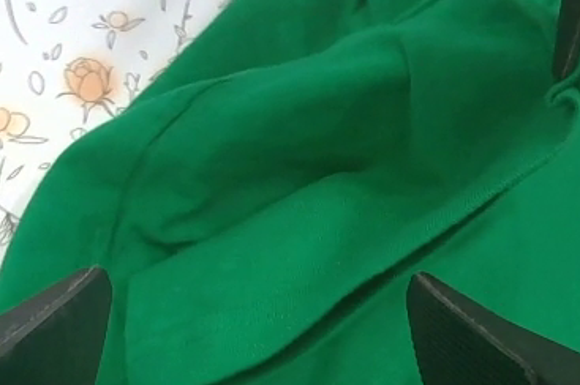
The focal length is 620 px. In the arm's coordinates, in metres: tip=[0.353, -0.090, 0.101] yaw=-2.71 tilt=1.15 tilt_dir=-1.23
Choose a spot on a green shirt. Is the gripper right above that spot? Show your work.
Green shirt: pixel (288, 237)
Where the gripper would land: (230, 303)
Error right in the image: about 0.017 m
Error up in the image: about 0.021 m
Image right, in the arm's axes = (cos(yaw), sin(yaw)) = (cos(-2.71), sin(-2.71)) = (-0.908, -0.418)
Image up, in the arm's axes = (-sin(yaw), cos(yaw)) = (0.418, -0.908)
Move = error right * image right + error up * image up = 0.017 * (-0.908, -0.418) + 0.021 * (0.418, -0.908) = (-0.007, -0.026) m
New position = tip + move = (0.353, -0.090) + (-0.007, -0.026) = (0.346, -0.116) m
Distance to move = sqrt((-0.007)^2 + (-0.026)^2) = 0.027 m
Lined up (within 0.02 m)? 0.027 >= 0.02, so no
